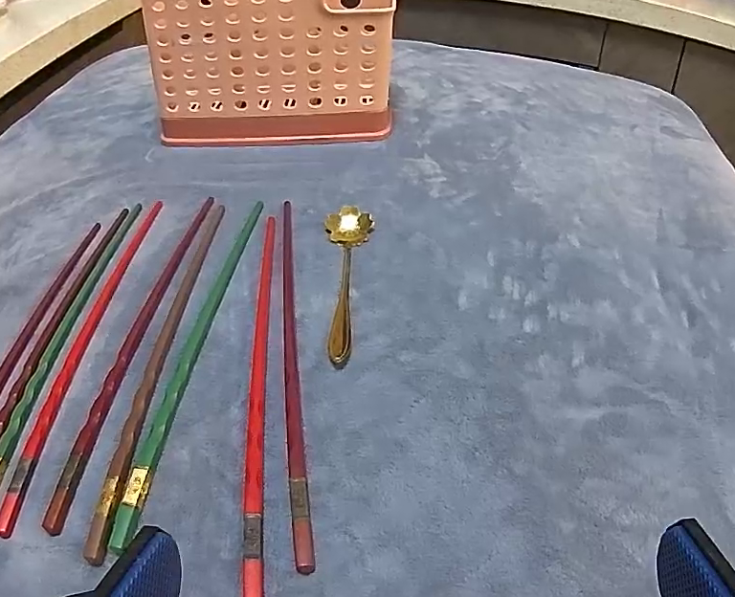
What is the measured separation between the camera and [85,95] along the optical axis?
0.552 meters

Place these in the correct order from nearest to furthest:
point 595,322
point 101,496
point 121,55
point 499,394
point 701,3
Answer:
1. point 101,496
2. point 499,394
3. point 595,322
4. point 121,55
5. point 701,3

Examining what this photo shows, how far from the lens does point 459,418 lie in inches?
10.13

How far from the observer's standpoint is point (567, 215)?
0.374 metres

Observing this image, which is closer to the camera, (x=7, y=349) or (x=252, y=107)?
(x=7, y=349)

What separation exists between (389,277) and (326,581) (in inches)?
6.75

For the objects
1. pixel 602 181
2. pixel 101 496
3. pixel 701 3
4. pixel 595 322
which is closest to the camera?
pixel 101 496

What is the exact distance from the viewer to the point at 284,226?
0.361 m

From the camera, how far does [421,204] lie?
379mm

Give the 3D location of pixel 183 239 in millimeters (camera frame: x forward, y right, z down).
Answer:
(350, -112, -37)

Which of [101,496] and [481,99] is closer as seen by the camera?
[101,496]

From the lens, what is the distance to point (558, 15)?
2.415 feet

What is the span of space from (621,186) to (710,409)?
0.205 meters

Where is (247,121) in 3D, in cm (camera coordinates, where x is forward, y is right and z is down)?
(43.4, -9.2, -13.5)

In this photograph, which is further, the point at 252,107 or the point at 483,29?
the point at 483,29

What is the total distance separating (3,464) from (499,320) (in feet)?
0.847

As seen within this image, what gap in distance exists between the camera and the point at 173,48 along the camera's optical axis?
0.395 meters

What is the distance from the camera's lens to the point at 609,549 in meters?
0.208

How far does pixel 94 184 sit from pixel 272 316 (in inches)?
8.30

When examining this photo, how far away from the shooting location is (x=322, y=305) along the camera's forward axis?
0.311m

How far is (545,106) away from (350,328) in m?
0.328

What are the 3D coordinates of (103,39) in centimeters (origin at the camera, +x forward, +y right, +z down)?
(70.8, -36.7, -36.4)

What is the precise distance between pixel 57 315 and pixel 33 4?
30.45 inches
